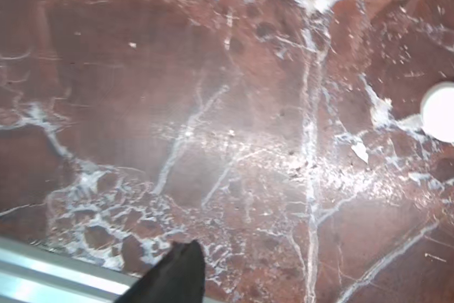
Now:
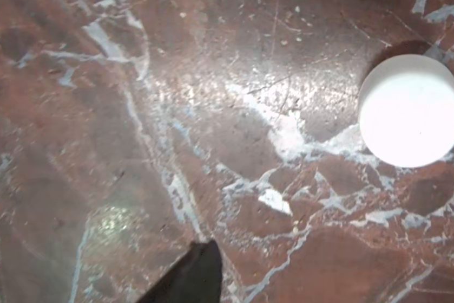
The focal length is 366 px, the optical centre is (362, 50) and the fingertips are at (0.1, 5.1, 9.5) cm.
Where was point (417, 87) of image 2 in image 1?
out of view
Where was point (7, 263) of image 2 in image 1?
[186, 156]
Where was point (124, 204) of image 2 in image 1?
[275, 132]
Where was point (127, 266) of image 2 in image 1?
[257, 176]
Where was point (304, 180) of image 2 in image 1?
[381, 142]
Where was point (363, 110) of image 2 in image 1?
[424, 106]
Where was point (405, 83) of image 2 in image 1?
[449, 92]
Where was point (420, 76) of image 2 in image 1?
out of view
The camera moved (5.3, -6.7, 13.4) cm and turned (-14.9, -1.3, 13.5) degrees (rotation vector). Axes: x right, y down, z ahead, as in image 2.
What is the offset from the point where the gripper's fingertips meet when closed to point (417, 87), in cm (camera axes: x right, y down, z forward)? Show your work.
Same point in image 1: out of view, so can't triangulate
Estimated depth ≈ 13.1 cm
Right of the camera = (x - centre x) * depth / focal length = (417 - 362) * 13.1 / 366 = 2.0 cm
Down from the camera = (y - centre y) * depth / focal length = (87 - 50) * 13.1 / 366 = 1.3 cm
From the fingertips = (right, down, depth) - fingertips = (2.0, 1.3, 13.1) - (0.1, 5.1, 9.5) = (1.9, -3.8, 3.6) cm
Between the fingers? no
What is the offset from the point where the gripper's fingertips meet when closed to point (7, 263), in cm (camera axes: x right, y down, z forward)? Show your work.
Same point in image 1: (186, 156)
Lens distortion: small
With the camera's turn undone = (186, 156) rotated by (14.9, 1.3, -13.5) degrees = (222, 93)
Disparity in x = 222 - 7 = 215 px
Pixels from centre = 222 - 362 = -140 px
Depth = (focal length * move right - pixels from centre * move ahead) / disparity = (366 * 5.3 - (-140) * 13.4) / 215 = (1939.8 - (-1876)) / 215 = 3815.8 / 215 = 17.7 cm
Right of the camera ≈ -17.2 cm
Down from the camera ≈ 9.6 cm
From the fingertips = (right, down, depth) - fingertips = (-17.2, 9.6, 17.7) - (0.1, 5.1, 9.5) = (-17.3, 4.5, 8.2) cm
Between the fingers? no
